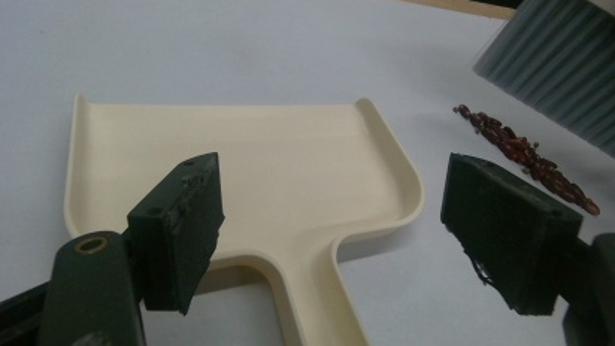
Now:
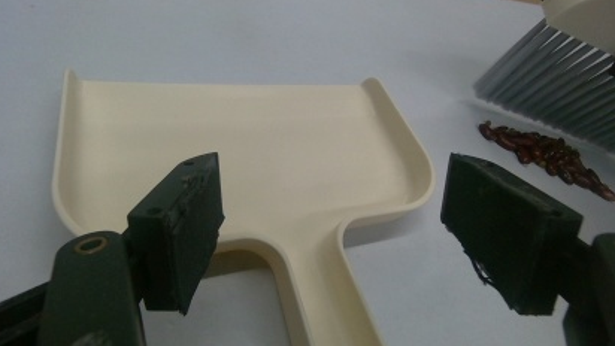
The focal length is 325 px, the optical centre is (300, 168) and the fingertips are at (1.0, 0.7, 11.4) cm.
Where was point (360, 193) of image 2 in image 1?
[353, 209]
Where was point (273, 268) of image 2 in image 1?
[270, 282]
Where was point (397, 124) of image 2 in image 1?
[389, 143]
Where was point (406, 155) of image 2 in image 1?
[397, 173]
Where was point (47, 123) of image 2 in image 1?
[56, 144]
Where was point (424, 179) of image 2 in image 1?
[414, 196]
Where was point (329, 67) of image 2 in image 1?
[323, 88]
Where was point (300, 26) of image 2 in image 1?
[296, 48]
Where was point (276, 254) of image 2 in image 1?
[273, 269]
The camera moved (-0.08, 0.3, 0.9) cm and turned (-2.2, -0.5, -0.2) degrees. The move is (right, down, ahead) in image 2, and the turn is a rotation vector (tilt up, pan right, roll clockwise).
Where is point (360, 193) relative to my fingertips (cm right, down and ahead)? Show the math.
In image 1: (353, 209)
Lens distortion: small
Corrected for the turn = (353, 209) rotated by (2.2, 0.5, 0.2) degrees = (356, 197)
Shift in x = 356 - 360 = -4 px, too small to triangulate
Depth by eye ~ 17.4 cm
Right of the camera = (x - centre x) * depth / focal length = (360 - 300) * 17.4 / 325 = 3.2 cm
Down from the camera = (y - centre y) * depth / focal length = (193 - 168) * 17.4 / 325 = 1.3 cm
From the fingertips = (right, down, depth) - fingertips = (3.2, 1.3, 17.4) - (1.0, 0.7, 11.4) = (2.2, 0.6, 6.0) cm
Between the fingers? no
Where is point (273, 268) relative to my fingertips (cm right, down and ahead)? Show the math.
In image 1: (270, 282)
Lens distortion: small
Corrected for the turn = (270, 282) rotated by (2.2, 0.5, 0.2) degrees = (273, 268)
Shift in x = 273 - 273 = 0 px, too small to triangulate
Depth by eye ~ 13.2 cm
Right of the camera = (x - centre x) * depth / focal length = (273 - 300) * 13.2 / 325 = -1.1 cm
Down from the camera = (y - centre y) * depth / focal length = (268 - 168) * 13.2 / 325 = 4.1 cm
From the fingertips = (right, down, depth) - fingertips = (-1.1, 4.1, 13.2) - (1.0, 0.7, 11.4) = (-2.1, 3.4, 1.8) cm
Between the fingers? no
